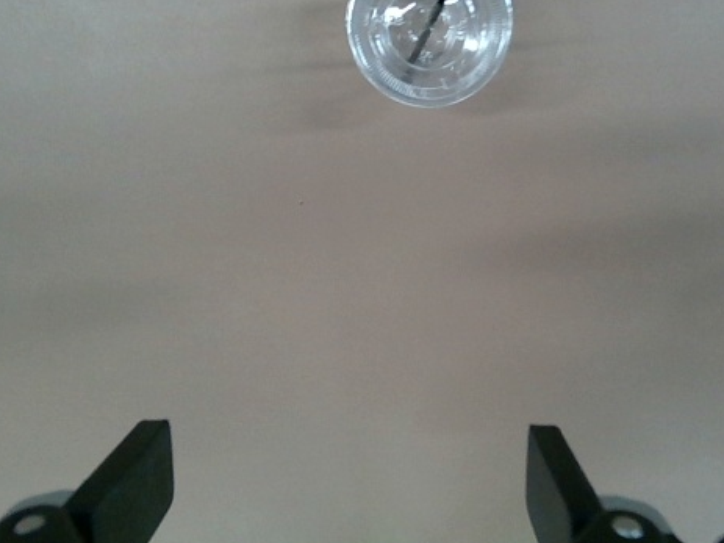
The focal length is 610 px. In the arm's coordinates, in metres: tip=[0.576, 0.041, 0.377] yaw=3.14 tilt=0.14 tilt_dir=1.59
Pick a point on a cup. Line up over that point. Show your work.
Cup: pixel (429, 24)
Going straight down, the gripper lands at: (377, 176)
Gap right in the image ≈ 0.036 m
Gap up in the image ≈ 0.119 m
Image right, in the arm's axes = (cos(yaw), sin(yaw)) = (cos(3.14), sin(3.14)) = (-1.000, 0.002)
Image up, in the arm's axes = (-sin(yaw), cos(yaw)) = (-0.002, -1.000)
Move = gap right · image right + gap up · image up = 0.036 · (-1.000, 0.002) + 0.119 · (-0.002, -1.000) = (-0.036, -0.119) m
New position = tip + move = (0.576, 0.041) + (-0.036, -0.119) = (0.540, -0.078) m
Distance to move = √((-0.036)² + (-0.119)²) = 0.124 m
Lined up already (within 0.02 m)? 0.124 ≥ 0.02, so no
